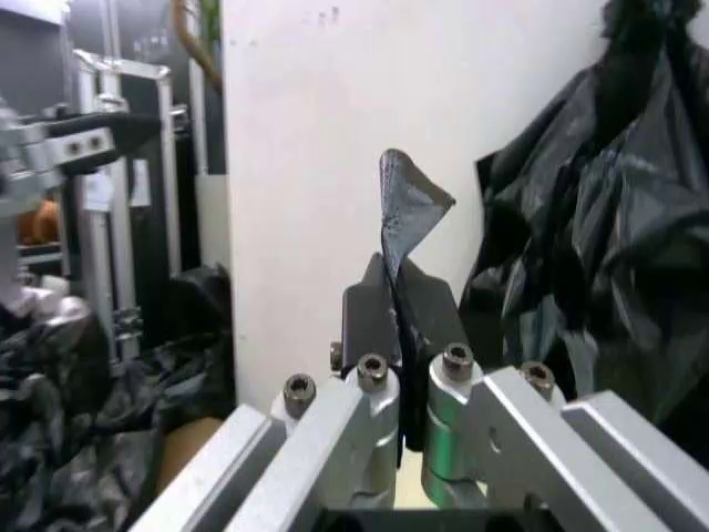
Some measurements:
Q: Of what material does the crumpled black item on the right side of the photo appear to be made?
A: It appears to be made of thin, glossy plastic.
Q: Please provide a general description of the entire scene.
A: A gripper with silver arms and dark fingertips is pinching a piece of dark, shiny material in front of a plain white panel. Crumpled black plastic appears on both the left and right sides. Metal framing and other mechanical equipment are visible in the background on the left.
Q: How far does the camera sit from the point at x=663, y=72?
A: 32.8 cm.
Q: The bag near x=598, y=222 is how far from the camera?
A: 36.1 cm.
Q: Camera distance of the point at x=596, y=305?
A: 37.0 cm.
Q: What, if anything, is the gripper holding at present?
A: The gripper is holding a piece of thin, dark, shiny material between its fingers.
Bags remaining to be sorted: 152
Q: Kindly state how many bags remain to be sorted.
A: There are 152 bags remaining to be sorted.
